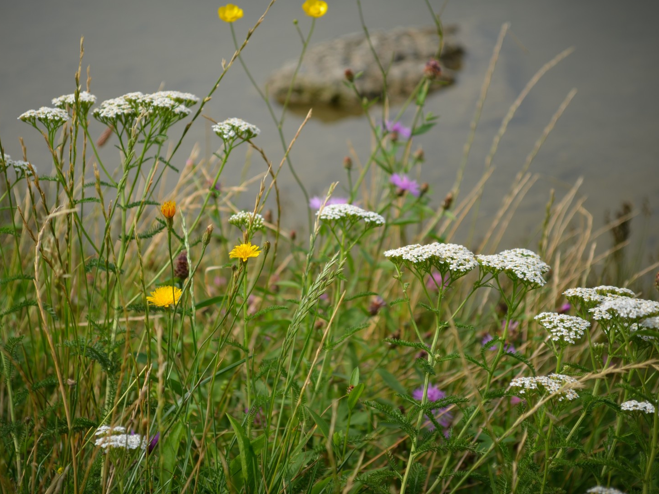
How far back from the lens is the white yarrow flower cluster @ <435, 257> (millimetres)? 511
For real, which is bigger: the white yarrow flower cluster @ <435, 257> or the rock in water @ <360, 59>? rock in water
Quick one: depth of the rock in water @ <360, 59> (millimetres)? 1613
